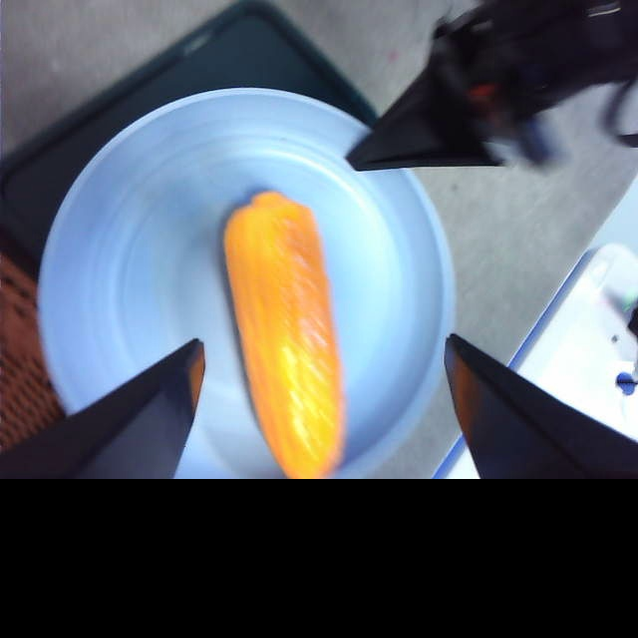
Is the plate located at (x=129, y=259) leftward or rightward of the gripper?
left
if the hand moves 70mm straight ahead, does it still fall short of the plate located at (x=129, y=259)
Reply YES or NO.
YES.
